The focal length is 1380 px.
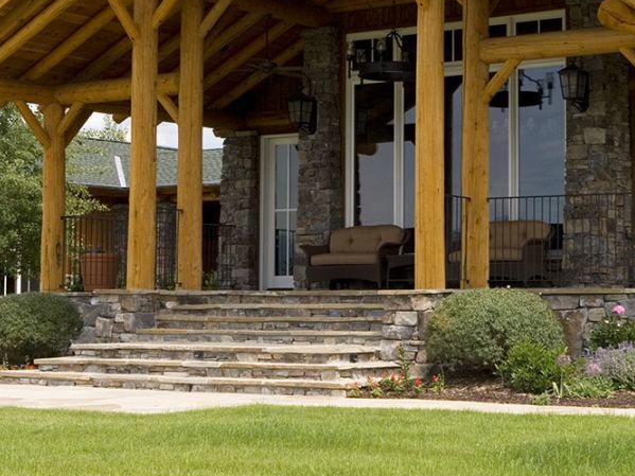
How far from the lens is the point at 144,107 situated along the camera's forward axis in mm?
15539

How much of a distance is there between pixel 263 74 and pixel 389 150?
2366mm

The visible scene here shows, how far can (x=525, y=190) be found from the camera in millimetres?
16399

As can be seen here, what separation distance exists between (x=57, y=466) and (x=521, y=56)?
816 cm

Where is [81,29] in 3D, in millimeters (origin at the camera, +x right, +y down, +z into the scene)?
(-2945, -2604, 17244)

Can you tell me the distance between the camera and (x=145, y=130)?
51.1 ft

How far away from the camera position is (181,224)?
52.1 feet

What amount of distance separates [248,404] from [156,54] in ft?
20.3

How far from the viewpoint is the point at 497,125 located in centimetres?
1665

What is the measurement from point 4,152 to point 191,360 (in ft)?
34.7

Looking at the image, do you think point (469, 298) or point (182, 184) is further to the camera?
point (182, 184)

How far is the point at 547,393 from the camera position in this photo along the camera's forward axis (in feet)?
37.3

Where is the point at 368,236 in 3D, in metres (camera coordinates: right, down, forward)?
(0.61, -0.01, 16.43)

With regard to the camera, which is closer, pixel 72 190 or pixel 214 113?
pixel 214 113

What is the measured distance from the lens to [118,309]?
49.7 ft

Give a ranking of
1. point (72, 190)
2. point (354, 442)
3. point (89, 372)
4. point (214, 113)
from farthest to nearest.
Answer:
point (72, 190) → point (214, 113) → point (89, 372) → point (354, 442)

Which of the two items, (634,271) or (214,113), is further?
(214,113)

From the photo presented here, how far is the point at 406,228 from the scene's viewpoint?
16742 millimetres

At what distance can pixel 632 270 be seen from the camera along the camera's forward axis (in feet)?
52.9

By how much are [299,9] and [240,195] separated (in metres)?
3.48

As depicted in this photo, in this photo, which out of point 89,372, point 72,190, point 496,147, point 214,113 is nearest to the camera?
point 89,372

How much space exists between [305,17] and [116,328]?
4.99m

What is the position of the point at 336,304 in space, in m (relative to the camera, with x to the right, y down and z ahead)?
(0.19, 0.67, 13.98)
